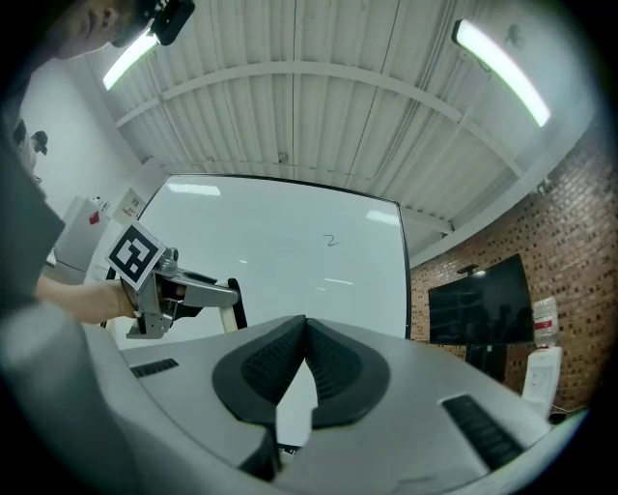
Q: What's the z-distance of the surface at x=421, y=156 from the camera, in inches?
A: Around 44.0 inches.
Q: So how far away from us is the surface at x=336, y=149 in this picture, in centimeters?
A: Around 133.3 centimeters.
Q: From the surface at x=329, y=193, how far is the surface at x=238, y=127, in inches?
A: Around 58.2 inches.
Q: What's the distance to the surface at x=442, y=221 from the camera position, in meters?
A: Around 1.684 meters.
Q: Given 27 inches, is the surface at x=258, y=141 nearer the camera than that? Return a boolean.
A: False
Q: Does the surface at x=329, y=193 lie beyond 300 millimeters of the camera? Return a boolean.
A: True
